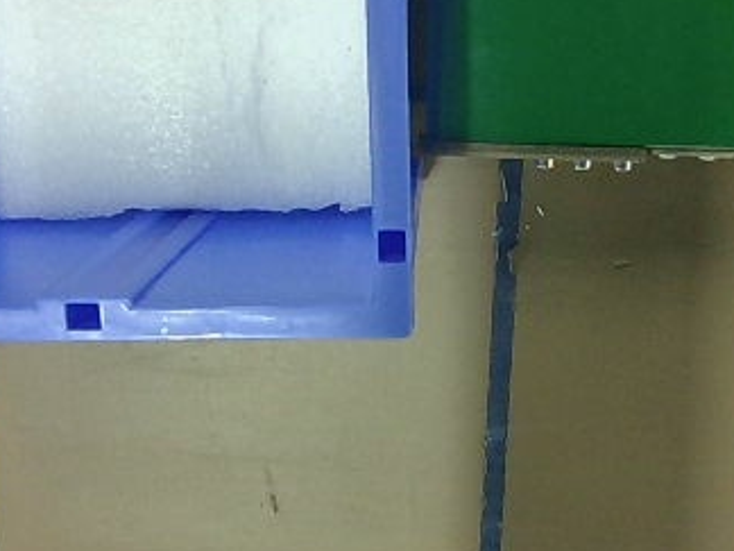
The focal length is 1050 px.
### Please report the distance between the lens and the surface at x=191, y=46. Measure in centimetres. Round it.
41 centimetres

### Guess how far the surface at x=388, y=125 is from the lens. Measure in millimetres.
312 millimetres

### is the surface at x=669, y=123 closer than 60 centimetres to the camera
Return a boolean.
True

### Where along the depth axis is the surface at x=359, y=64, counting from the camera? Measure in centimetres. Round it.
41 centimetres

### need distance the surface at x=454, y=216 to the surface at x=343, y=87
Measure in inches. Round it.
3 inches

